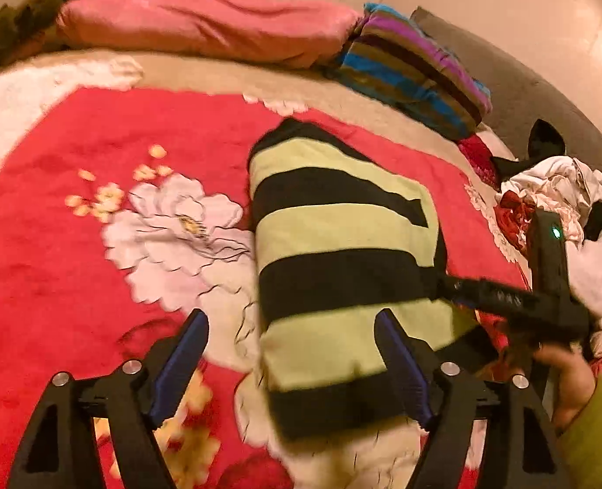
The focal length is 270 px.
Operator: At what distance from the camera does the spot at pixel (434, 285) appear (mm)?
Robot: 216
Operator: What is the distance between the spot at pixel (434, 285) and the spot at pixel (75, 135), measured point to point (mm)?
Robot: 417
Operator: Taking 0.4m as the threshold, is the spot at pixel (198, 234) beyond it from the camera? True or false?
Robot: false
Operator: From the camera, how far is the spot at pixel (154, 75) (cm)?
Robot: 39.7
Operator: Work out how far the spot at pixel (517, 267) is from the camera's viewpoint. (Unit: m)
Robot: 0.455
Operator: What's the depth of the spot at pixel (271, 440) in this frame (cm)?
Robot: 14.4
